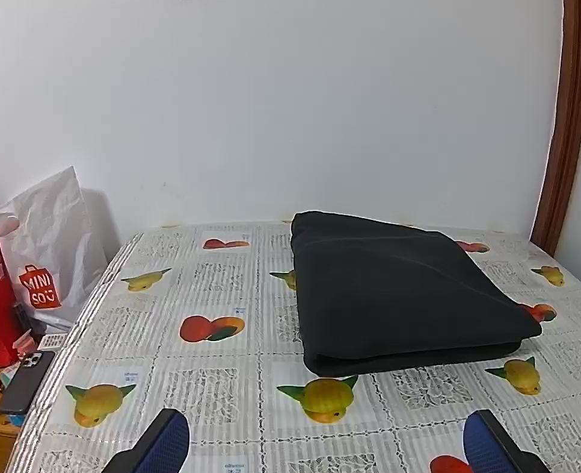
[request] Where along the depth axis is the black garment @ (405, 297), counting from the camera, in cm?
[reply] about 39.9 centimetres
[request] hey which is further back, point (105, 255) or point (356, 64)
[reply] point (105, 255)
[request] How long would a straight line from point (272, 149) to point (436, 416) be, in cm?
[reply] about 57.3 centimetres
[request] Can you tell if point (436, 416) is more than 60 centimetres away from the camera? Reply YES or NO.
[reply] NO
